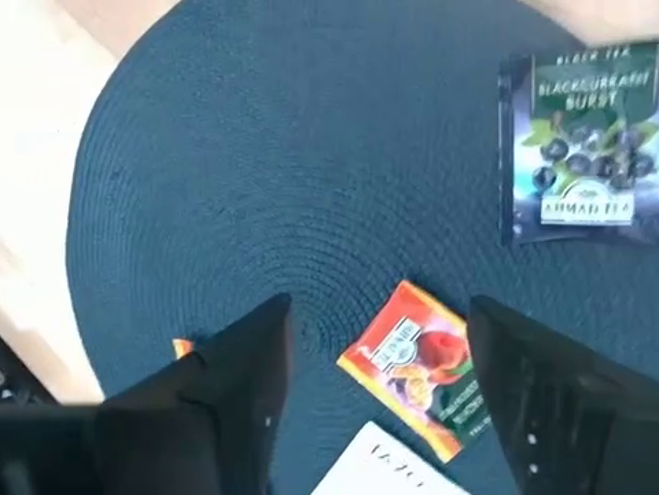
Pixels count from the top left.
**Question:** How far does the large round dark woven mat at (319, 180) lie from the point of view of this shot? Reply in plain English.
**Answer:** From where the picture was taken, the large round dark woven mat at (319, 180) is about 8.8 inches away.

**Question:** How far does the spot at pixel (334, 217) lie from the point of view of this shot? Reply in plain English.
**Answer:** From where the picture was taken, the spot at pixel (334, 217) is about 8.9 inches away.

**Question:** How far does the spot at pixel (586, 224) lie from the point of view of this shot? Reply in plain English.
**Answer:** From where the picture was taken, the spot at pixel (586, 224) is about 6.9 inches away.

**Question:** How far does the spot at pixel (655, 299) lie from the point of view of this shot? Reply in plain English.
**Answer:** From where the picture was taken, the spot at pixel (655, 299) is about 6.8 inches away.

